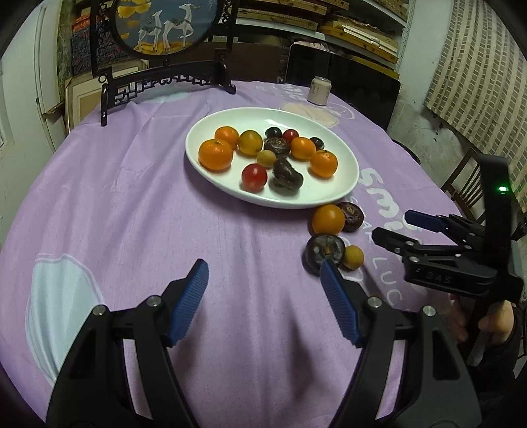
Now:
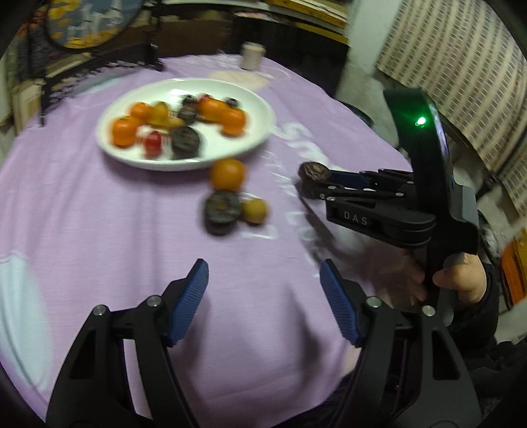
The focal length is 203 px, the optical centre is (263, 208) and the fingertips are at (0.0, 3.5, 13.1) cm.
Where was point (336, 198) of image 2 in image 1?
[419, 258]
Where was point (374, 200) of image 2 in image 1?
[452, 257]
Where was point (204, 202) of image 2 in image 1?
[305, 244]
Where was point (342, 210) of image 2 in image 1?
[426, 270]
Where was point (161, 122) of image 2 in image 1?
[253, 152]
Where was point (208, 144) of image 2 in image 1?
[303, 184]
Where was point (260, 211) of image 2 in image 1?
[359, 259]
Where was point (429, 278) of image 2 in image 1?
[474, 322]
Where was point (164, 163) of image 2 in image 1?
[267, 199]
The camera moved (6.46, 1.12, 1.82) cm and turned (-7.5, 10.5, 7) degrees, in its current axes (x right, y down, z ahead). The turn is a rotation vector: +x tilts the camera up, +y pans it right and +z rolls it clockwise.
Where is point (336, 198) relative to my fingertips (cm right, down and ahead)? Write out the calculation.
Same point in image 1: (419, 258)
Lens distortion: too large to triangulate
Depth ≈ 14.5 cm
Right of the camera ≈ 5.5 cm
Down from the camera ≈ -0.8 cm
From the fingertips = (right, down, depth) - fingertips = (5.5, -0.8, 14.5) - (0.0, 3.5, 13.1) = (5.5, -4.3, 1.4) cm
Between the fingers? no
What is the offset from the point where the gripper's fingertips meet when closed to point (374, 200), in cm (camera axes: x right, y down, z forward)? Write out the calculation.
Same point in image 1: (452, 257)
Lens distortion: too large to triangulate
Depth ≈ 13.3 cm
Right of the camera ≈ 8.1 cm
Down from the camera ≈ -0.6 cm
From the fingertips = (right, down, depth) - fingertips = (8.1, -0.6, 13.3) - (0.0, 3.5, 13.1) = (8.1, -4.1, 0.2) cm
Between the fingers? no
